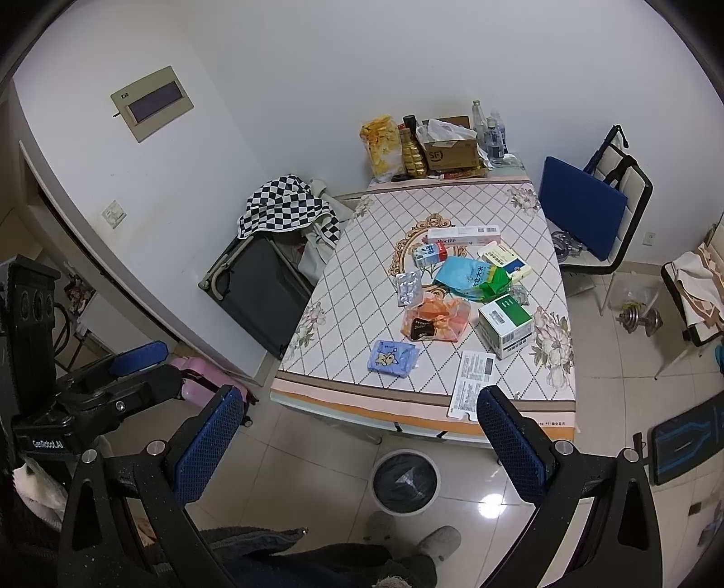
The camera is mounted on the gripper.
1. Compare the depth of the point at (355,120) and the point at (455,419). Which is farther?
The point at (355,120) is the farther one.
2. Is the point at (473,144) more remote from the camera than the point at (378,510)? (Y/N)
N
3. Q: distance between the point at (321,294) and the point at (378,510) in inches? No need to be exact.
My estimate is 36 inches.
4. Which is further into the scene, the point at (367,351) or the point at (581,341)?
I'd go with the point at (581,341).
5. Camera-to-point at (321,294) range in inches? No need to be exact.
31 inches from the camera.
